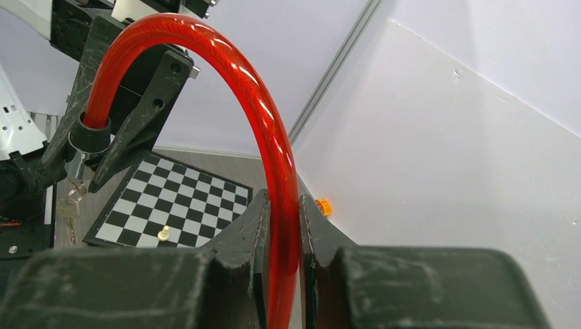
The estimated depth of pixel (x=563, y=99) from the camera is 22.6 in.
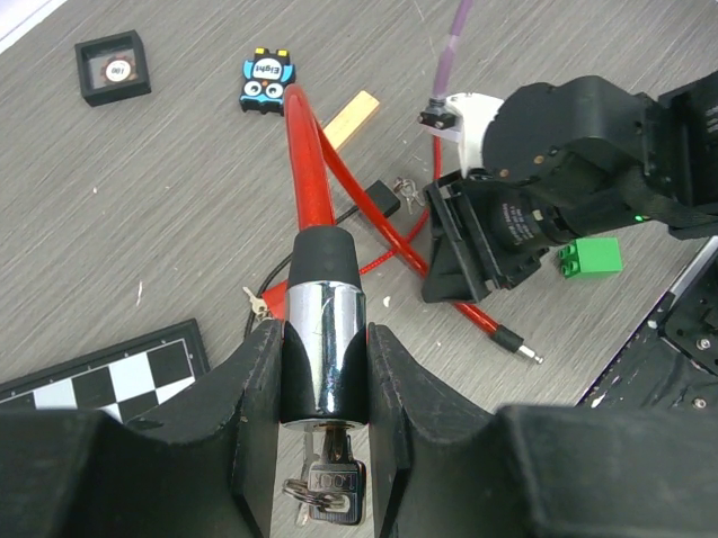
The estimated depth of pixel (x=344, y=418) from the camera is 4.9 in.
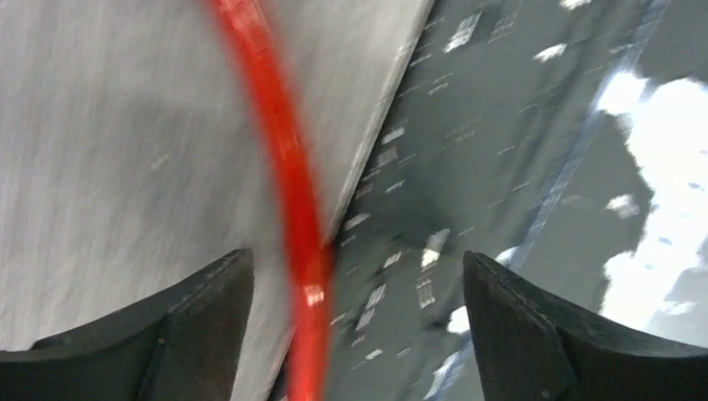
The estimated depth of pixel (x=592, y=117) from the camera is 5.5 in.
